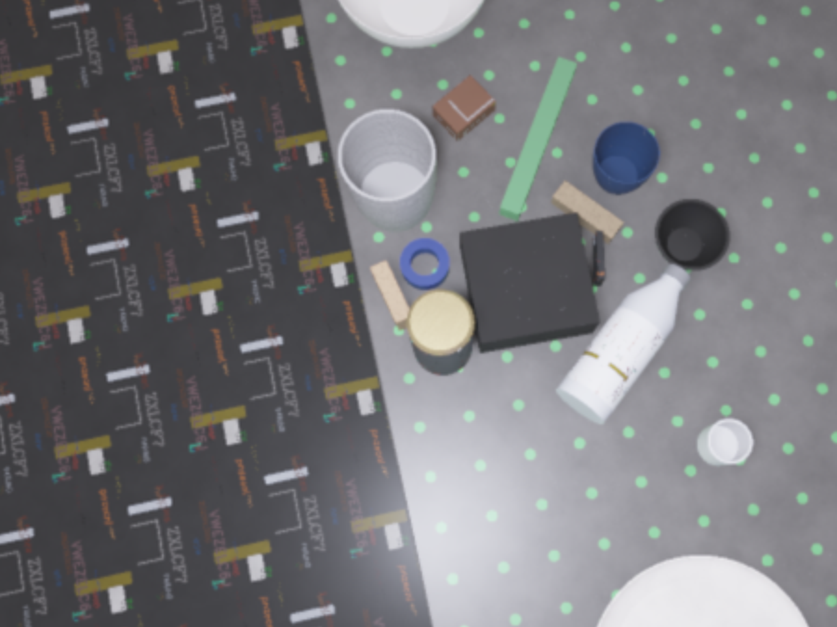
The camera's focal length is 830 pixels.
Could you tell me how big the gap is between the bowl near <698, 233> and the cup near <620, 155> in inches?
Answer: 1.4 in
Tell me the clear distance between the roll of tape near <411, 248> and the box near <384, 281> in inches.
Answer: 0.5 in
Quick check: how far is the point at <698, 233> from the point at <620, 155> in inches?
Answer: 5.0 in
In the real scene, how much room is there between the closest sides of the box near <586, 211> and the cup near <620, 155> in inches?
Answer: 0.7 in
